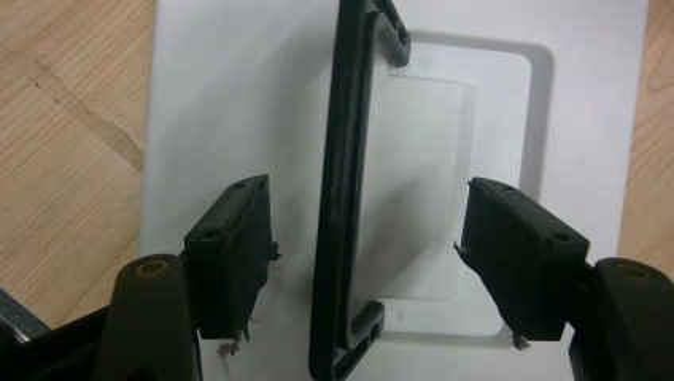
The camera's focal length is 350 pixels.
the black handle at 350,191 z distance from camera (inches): 3.3
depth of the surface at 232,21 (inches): 5.0
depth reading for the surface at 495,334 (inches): 5.4
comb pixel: no comb in this image
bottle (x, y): bottle not found
